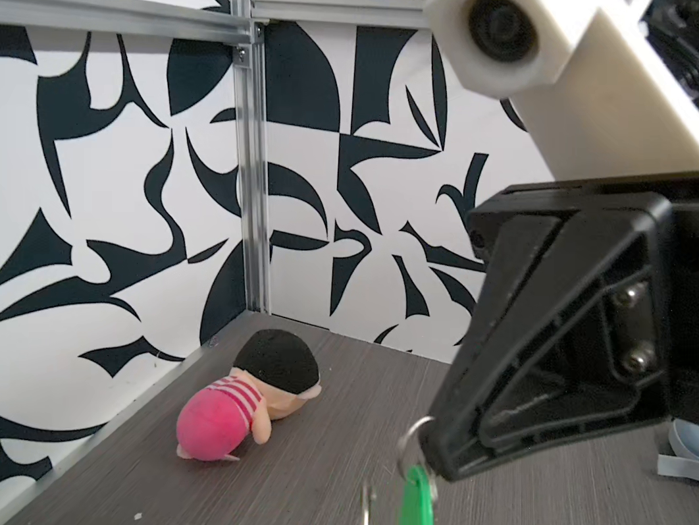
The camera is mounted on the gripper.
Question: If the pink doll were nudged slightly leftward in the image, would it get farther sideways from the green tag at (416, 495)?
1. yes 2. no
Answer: 1

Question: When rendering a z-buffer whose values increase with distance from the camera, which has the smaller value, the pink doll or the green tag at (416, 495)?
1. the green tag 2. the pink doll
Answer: 1

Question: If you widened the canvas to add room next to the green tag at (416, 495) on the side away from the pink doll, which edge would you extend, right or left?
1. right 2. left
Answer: 1

